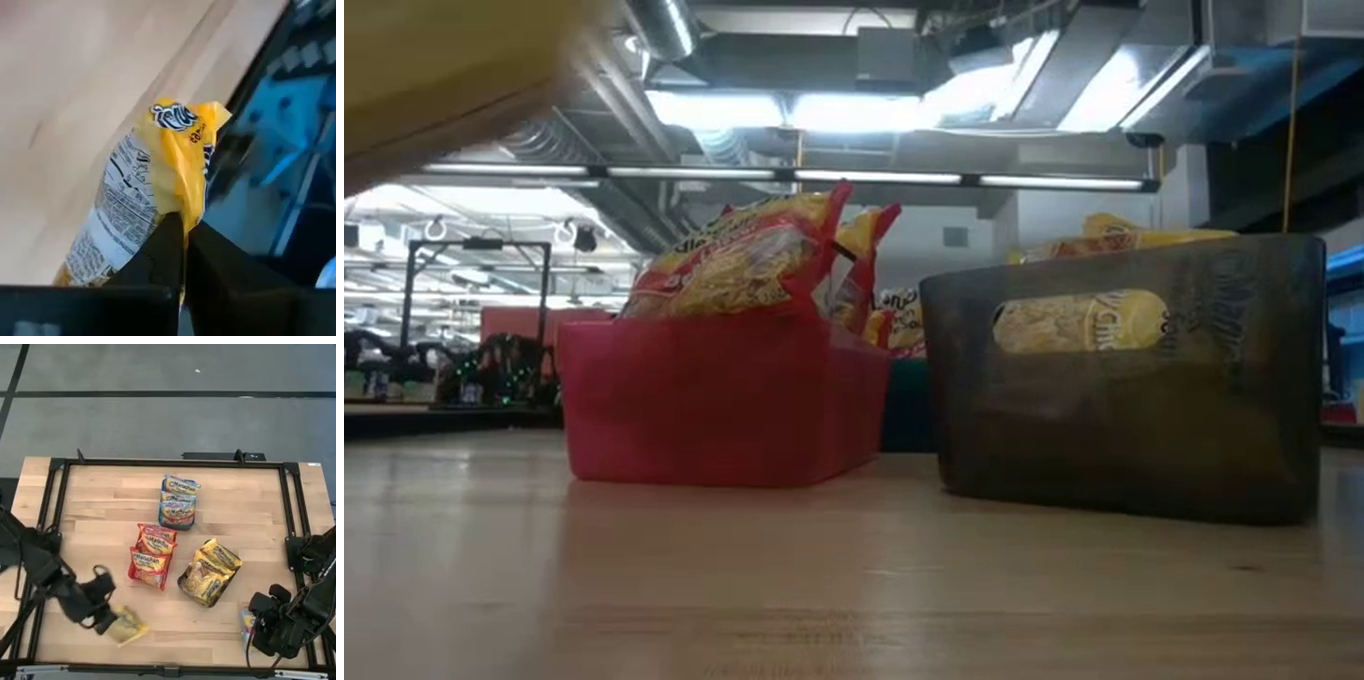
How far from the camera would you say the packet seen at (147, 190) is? 108 mm.
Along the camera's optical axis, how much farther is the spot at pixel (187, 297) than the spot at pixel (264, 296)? 45 mm.
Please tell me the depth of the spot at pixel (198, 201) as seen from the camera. 99 mm.
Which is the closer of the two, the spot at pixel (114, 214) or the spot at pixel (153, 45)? The spot at pixel (114, 214).
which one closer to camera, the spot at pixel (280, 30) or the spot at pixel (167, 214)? The spot at pixel (167, 214).
